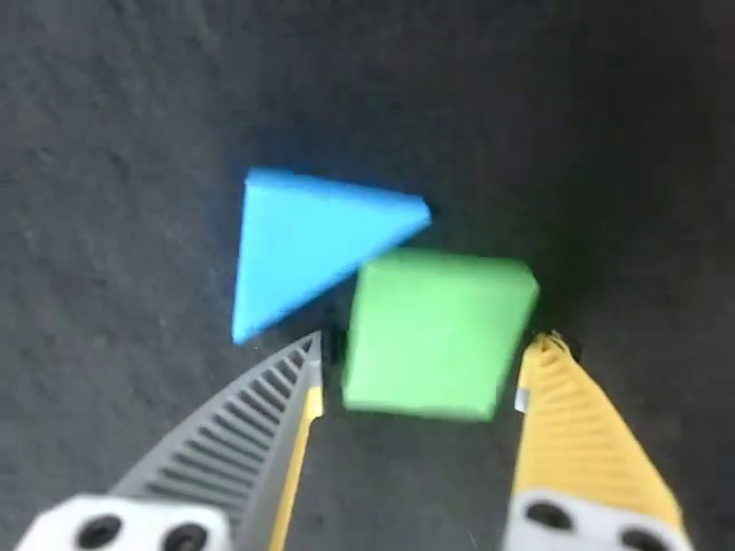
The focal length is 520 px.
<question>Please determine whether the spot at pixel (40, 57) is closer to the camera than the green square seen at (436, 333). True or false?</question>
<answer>true</answer>
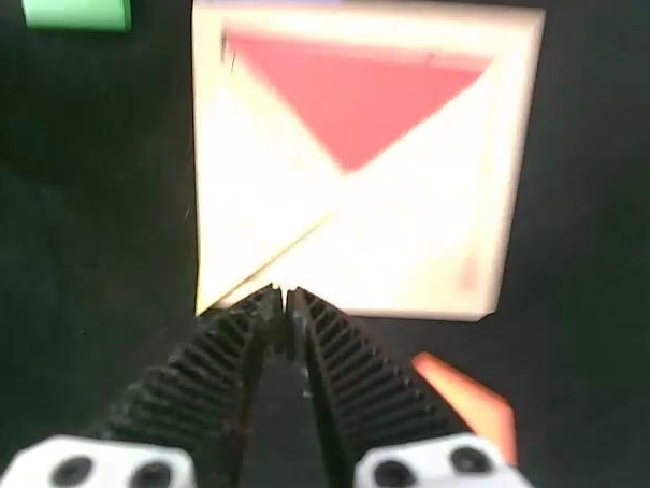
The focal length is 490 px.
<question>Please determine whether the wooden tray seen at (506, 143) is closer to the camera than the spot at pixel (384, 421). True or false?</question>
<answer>false</answer>
